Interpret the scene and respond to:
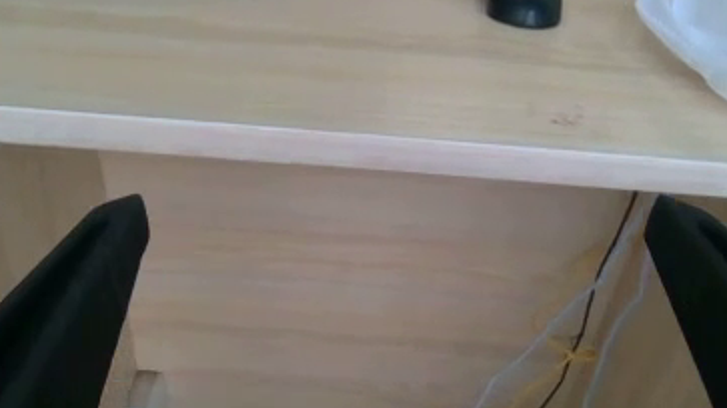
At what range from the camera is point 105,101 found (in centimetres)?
29.1

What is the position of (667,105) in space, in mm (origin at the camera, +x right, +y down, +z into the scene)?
(163, -52, 357)

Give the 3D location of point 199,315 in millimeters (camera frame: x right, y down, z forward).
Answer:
(-256, 175, 1000)

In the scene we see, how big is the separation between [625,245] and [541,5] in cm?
52.4

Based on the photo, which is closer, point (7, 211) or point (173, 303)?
point (7, 211)

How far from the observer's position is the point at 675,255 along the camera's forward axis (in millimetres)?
124

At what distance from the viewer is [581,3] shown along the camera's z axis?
1.665ft

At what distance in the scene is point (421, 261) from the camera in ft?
3.064

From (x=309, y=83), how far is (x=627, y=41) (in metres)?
0.239

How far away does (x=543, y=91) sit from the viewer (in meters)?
0.356

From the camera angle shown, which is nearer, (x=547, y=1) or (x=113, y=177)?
(x=547, y=1)

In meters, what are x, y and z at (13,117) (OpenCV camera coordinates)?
(-0.150, -0.037, 0.279)

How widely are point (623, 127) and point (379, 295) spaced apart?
0.680 metres

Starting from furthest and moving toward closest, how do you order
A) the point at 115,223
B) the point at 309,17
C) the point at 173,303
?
the point at 173,303 → the point at 309,17 → the point at 115,223

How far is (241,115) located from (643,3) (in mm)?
284

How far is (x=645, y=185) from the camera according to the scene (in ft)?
0.974

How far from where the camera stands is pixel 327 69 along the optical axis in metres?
0.350

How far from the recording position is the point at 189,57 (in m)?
0.346

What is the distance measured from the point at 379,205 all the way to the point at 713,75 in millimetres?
545

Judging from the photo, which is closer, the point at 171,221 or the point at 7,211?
the point at 7,211

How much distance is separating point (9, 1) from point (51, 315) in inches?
14.80

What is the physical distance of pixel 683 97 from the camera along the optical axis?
37.0 cm

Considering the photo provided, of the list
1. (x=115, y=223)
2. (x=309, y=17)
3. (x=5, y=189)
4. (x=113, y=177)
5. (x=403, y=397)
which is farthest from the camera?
(x=403, y=397)
